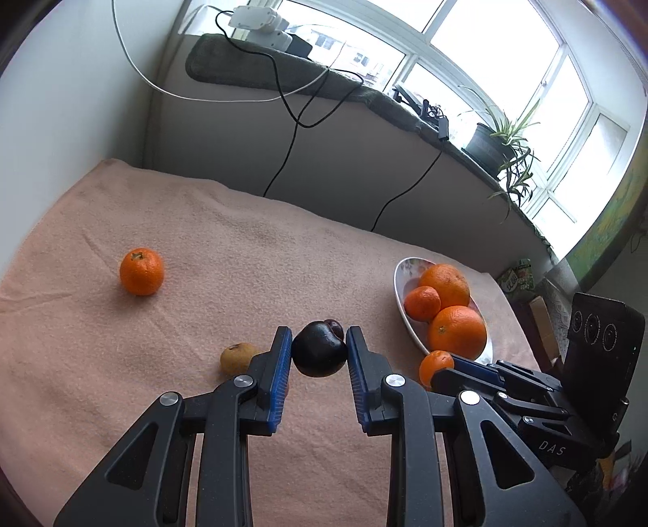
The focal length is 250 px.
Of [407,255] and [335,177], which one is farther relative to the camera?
[335,177]

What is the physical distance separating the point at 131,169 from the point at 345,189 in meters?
0.372

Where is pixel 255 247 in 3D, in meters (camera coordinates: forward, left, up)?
(0.248, 0.065, 0.022)

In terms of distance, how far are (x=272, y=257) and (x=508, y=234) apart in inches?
30.70

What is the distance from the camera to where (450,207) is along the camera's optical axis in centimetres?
52.9

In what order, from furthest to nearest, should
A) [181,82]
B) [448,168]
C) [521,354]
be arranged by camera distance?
1. [448,168]
2. [521,354]
3. [181,82]

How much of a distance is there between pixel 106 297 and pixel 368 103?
0.437 meters

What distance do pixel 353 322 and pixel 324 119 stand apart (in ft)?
1.000

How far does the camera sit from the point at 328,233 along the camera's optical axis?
12.50 inches

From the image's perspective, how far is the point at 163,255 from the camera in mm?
188

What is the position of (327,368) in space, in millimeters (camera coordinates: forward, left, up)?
(111, -4, -47)

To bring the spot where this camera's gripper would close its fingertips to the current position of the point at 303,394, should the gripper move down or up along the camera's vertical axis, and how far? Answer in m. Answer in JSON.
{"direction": "down", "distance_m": 0.056}

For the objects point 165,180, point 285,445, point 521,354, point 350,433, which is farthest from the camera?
point 521,354

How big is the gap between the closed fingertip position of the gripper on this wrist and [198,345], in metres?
0.091

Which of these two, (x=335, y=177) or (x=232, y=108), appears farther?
(x=335, y=177)

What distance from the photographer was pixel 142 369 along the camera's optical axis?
12.3cm

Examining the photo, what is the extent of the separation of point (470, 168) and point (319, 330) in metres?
0.551

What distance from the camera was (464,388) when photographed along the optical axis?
0.404 feet

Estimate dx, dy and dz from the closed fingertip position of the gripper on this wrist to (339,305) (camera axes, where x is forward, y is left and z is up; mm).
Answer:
(112, -20, 0)

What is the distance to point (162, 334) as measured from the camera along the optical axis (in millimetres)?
146

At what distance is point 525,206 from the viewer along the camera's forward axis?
1.516 meters

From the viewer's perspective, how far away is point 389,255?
35.2 cm

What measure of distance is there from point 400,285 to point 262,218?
0.579 feet

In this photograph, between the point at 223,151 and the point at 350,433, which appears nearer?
the point at 350,433

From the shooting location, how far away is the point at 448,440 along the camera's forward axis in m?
0.060

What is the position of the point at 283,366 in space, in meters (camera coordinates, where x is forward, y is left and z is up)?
(0.090, 0.014, -0.037)

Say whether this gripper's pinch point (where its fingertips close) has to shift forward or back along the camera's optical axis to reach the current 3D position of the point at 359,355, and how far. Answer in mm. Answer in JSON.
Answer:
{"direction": "back", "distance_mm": 36}
